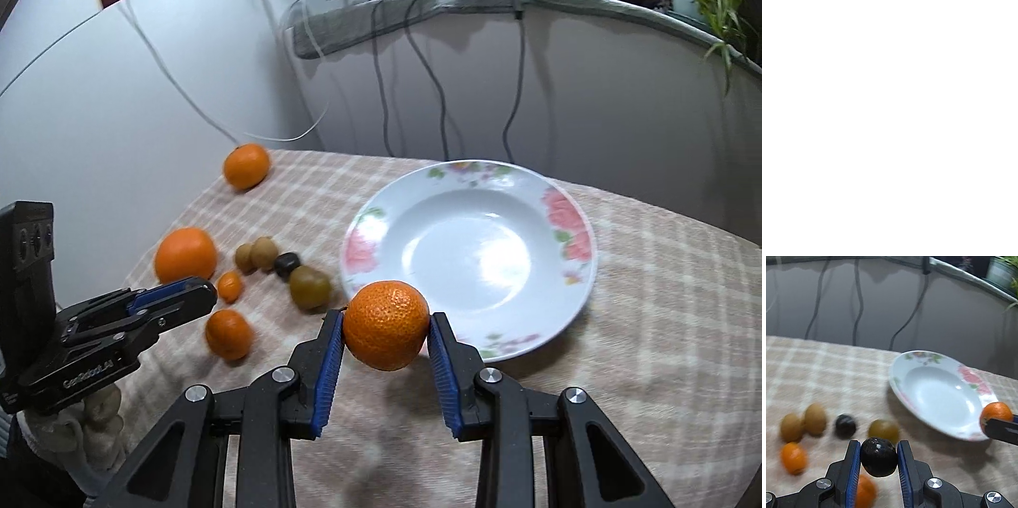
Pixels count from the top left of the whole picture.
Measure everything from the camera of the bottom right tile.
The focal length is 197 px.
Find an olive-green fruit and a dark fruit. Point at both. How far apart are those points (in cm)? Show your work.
Olive-green fruit: pixel (883, 430), depth ≈ 19.0 cm
Dark fruit: pixel (845, 426), depth ≈ 19.4 cm
Gap across the image ≈ 3.8 cm
Depth gap = 19.4 - 19.0 = 0.4 cm
Straight-line distance = √(gap across the image² + depth gap²) = √(3.8² + 0.4²) = 3.8 cm
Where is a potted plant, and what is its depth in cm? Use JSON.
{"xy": [1010, 267], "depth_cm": 41.6}
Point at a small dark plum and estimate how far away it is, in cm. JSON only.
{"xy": [878, 457], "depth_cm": 10.9}
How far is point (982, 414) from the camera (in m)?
0.173
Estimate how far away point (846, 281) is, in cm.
41.0
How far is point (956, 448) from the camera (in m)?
0.227
